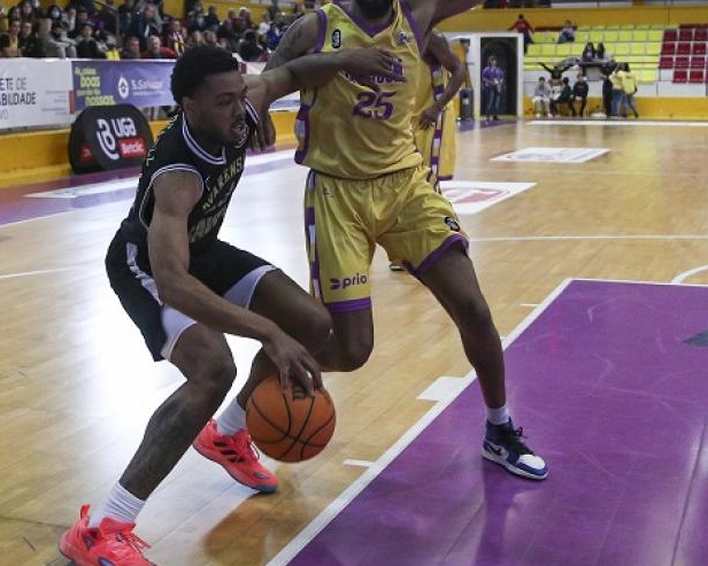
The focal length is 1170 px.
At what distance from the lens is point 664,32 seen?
3271 cm

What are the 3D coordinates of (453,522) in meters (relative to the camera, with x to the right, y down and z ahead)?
(0.31, 0.75, 3.66)

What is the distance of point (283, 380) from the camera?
300cm

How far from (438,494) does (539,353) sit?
1922 millimetres

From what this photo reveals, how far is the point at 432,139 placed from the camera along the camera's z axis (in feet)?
26.4

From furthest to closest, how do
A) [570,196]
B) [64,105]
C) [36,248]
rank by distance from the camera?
[64,105]
[570,196]
[36,248]

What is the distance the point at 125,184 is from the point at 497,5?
78.5ft

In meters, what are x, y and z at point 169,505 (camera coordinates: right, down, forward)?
(-0.60, 0.73, 3.88)

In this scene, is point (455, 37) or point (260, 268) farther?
point (455, 37)

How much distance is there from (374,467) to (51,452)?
122 cm

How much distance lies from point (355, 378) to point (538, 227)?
16.4 feet

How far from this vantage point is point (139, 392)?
5.22 metres

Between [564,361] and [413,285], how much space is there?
7.52 feet

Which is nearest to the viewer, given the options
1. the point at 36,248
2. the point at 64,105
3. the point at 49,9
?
the point at 36,248

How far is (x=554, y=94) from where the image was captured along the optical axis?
30.5 meters

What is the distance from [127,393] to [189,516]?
4.97 ft

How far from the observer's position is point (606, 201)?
38.9 feet

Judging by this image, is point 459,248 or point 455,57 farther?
point 455,57

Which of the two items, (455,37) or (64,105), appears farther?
(455,37)

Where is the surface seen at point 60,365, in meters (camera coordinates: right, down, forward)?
(-1.41, 0.40, 5.71)

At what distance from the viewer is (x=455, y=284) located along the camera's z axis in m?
3.96

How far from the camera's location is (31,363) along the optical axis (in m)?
5.77

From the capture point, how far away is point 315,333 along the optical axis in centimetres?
374
